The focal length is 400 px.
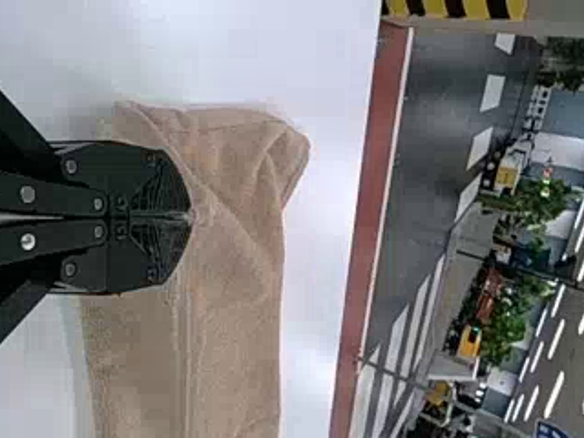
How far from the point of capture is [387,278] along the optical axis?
12.813 ft

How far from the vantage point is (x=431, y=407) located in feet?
27.618

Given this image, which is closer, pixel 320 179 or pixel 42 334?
pixel 42 334

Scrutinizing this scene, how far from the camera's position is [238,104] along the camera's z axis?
371mm

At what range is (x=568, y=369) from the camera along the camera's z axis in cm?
749.7

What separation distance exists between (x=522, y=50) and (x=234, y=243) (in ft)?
33.301

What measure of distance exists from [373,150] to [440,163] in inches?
88.81

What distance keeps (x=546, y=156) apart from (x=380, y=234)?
12.958 metres

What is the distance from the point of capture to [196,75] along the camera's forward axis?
329 mm

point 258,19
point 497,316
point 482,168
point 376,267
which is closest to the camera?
point 258,19

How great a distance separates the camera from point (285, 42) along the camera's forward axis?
392 mm

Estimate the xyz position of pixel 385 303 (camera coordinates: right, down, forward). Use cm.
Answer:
(100.1, 90.1, 412.9)

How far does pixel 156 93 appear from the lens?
30.7 centimetres

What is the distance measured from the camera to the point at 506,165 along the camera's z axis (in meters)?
7.795

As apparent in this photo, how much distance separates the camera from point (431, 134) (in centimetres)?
386.4

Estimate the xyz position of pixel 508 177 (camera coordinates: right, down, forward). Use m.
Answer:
(4.480, -0.851, 7.825)

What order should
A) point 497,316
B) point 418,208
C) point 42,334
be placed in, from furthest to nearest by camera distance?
point 497,316 > point 418,208 > point 42,334

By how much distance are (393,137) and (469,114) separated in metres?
2.966

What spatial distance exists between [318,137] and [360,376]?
3945 mm

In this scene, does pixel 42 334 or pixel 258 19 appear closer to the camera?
pixel 42 334

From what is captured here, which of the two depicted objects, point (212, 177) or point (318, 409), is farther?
point (318, 409)

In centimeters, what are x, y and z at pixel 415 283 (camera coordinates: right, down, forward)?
(163.6, 86.0, 512.6)

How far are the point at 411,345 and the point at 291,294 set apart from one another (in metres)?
6.083
